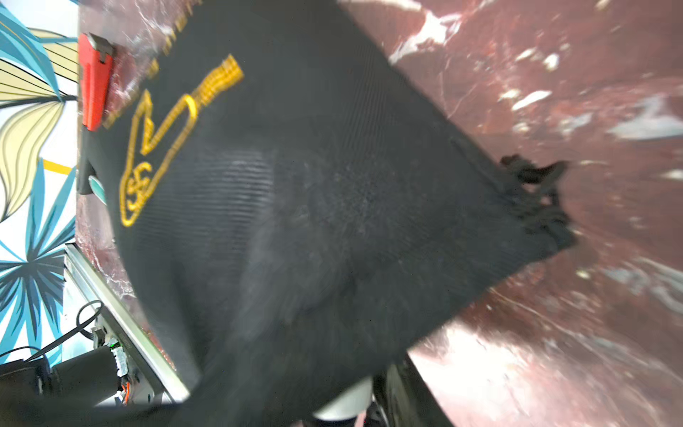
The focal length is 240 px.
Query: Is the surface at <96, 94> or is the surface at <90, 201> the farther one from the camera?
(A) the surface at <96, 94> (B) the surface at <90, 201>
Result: B
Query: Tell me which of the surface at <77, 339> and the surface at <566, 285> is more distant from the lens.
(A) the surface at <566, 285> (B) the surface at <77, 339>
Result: B
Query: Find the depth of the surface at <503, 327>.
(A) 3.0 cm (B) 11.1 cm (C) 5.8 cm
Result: B
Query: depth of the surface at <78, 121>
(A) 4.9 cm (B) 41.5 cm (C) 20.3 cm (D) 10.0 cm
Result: B
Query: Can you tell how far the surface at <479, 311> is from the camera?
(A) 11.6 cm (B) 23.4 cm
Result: A
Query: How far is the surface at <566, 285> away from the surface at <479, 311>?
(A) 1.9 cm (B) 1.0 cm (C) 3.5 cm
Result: C
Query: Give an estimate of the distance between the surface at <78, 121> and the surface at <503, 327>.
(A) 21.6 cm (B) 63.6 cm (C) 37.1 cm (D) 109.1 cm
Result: B
